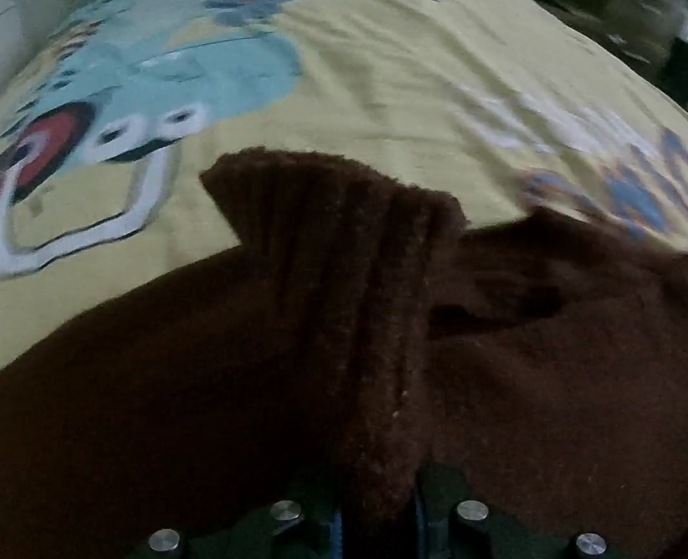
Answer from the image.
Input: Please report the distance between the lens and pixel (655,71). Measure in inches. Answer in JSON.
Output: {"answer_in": 48.7}
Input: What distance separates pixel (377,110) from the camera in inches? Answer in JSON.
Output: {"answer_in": 13.8}
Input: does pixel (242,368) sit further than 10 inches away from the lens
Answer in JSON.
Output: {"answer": false}
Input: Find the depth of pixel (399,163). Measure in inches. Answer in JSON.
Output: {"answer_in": 11.7}
